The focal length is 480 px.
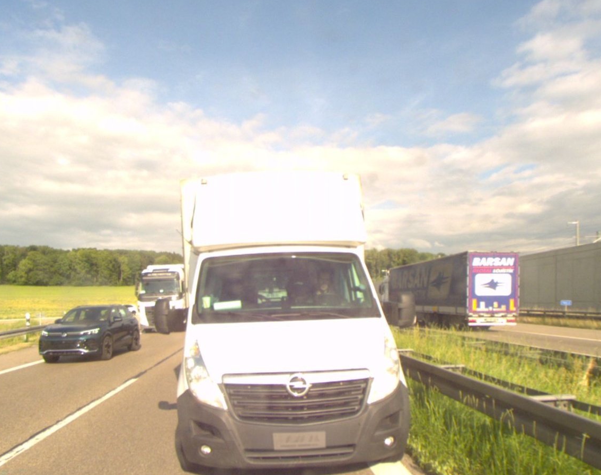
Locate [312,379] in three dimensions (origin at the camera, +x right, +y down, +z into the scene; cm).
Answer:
(8, 105, 348)

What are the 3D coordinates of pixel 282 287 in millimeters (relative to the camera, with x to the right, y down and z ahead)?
(-249, 607, 5821)

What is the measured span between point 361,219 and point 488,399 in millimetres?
2349

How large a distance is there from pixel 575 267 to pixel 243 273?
134 feet

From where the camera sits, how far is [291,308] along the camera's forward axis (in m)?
5.70

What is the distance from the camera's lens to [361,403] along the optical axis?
3.58 metres

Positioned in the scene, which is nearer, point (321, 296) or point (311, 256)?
point (311, 256)

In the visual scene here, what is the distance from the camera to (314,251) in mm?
5016

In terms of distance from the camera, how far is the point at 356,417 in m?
3.56

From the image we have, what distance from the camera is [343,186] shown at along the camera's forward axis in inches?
223

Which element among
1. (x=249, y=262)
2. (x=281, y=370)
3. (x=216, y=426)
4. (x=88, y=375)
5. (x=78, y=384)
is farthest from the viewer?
(x=88, y=375)

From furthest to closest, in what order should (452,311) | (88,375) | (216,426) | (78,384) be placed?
(452,311)
(88,375)
(78,384)
(216,426)

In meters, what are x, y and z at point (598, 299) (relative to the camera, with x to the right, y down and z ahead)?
(21.59, 4.68, 36.62)

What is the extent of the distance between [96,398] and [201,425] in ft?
18.7

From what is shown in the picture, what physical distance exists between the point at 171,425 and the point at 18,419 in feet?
15.6

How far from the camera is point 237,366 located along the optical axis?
12.6 ft

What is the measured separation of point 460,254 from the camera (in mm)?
25102

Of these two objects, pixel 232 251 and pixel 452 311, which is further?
pixel 452 311

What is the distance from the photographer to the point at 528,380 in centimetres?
655

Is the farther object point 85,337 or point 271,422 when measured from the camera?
point 85,337

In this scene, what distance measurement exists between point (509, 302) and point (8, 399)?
770 inches

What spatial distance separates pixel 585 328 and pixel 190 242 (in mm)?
28913

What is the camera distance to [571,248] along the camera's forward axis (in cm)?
4016
